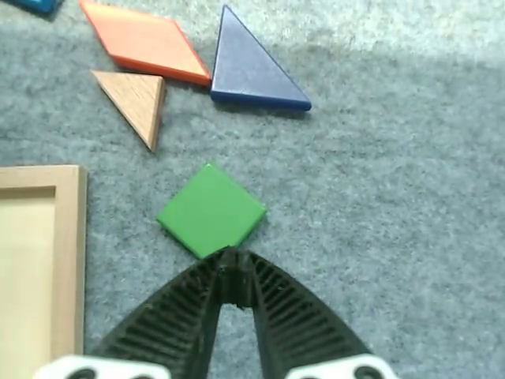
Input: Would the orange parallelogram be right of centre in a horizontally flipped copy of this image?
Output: yes
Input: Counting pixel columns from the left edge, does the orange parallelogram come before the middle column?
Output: yes
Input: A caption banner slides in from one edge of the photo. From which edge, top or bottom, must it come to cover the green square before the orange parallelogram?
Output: bottom
